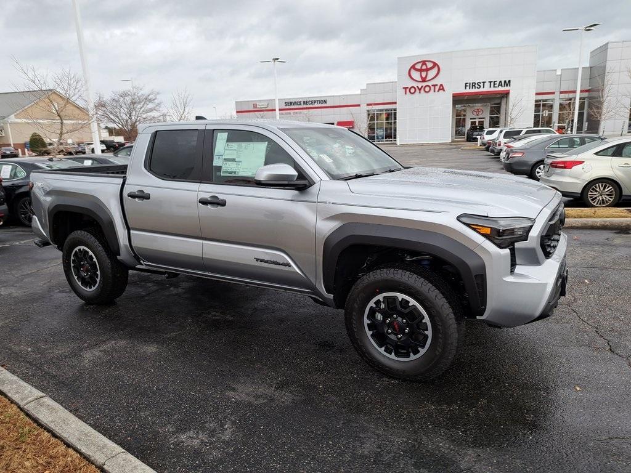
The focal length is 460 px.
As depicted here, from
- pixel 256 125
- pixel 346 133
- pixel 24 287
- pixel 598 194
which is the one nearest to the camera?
pixel 256 125

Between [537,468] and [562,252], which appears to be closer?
[537,468]

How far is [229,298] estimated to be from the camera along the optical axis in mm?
5270

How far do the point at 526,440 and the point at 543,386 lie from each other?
2.23 ft

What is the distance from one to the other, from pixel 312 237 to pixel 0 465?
2306 millimetres

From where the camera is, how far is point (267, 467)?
251 centimetres

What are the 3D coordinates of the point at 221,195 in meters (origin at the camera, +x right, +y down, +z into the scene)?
(-0.80, -0.35, 3.92)

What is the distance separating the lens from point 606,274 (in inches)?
216

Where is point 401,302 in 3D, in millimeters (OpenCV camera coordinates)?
(604, 466, 3223)

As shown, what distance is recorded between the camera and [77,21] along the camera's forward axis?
17906mm

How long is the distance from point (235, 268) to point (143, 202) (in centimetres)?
117

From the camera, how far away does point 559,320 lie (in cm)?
430

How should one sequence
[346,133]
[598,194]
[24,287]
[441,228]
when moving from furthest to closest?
[598,194] > [24,287] > [346,133] > [441,228]

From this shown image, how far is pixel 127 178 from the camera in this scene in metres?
4.51

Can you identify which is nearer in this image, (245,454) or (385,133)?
(245,454)

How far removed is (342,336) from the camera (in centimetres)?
419

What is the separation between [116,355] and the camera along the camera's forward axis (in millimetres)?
3912

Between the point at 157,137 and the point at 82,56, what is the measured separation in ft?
55.1

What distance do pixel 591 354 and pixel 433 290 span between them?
1.60m

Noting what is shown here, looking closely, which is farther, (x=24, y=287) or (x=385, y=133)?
(x=385, y=133)

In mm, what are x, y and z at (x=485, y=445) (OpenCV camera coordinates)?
(976, 1202, 2635)

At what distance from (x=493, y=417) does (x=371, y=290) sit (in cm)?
111

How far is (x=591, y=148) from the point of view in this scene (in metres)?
9.48
